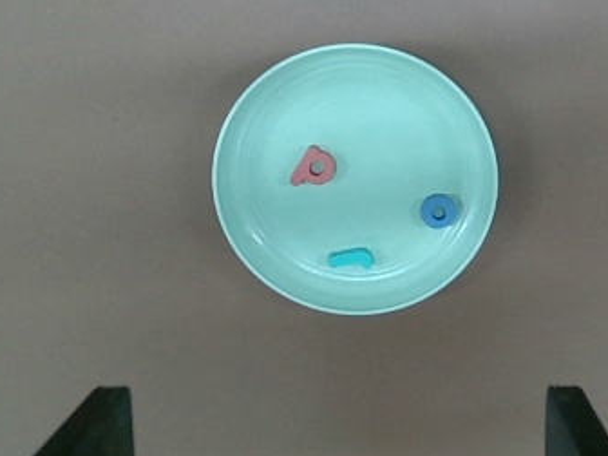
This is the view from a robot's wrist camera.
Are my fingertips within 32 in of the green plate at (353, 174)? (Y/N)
Y

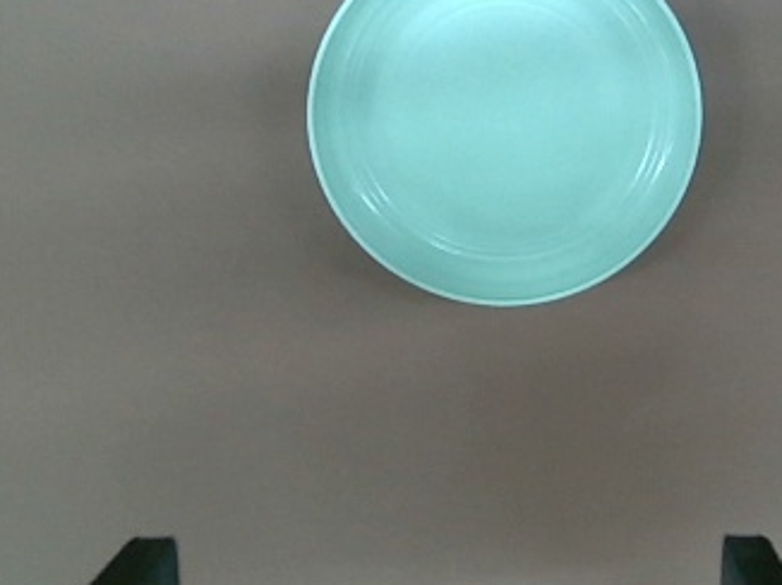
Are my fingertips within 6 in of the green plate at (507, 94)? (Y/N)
N

